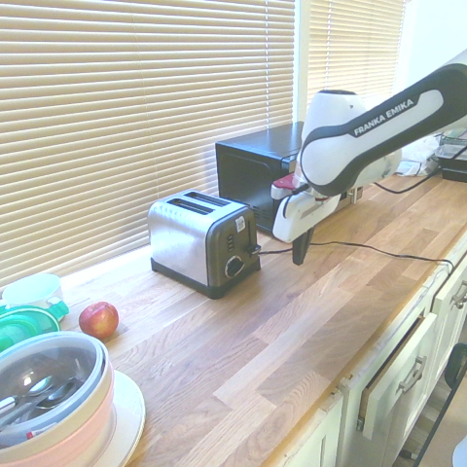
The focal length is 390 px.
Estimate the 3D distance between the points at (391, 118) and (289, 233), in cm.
27.3
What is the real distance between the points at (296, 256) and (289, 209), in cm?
16.1
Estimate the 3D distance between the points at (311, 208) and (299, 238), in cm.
7.6
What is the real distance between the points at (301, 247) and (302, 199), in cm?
13.1
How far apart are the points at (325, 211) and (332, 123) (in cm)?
20.3
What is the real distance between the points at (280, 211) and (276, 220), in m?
0.018
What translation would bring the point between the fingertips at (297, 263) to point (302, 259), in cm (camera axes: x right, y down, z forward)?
0.9, -0.9, -1.6
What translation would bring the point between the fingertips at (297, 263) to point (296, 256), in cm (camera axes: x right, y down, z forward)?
-0.3, -1.5, -1.9
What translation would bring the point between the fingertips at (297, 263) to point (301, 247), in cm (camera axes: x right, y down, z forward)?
0.6, -3.4, -4.0
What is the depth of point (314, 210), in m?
0.735
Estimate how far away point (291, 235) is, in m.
0.690
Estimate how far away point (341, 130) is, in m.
0.526
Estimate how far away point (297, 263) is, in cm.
81.2
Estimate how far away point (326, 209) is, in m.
0.785
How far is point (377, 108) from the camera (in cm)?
49.2
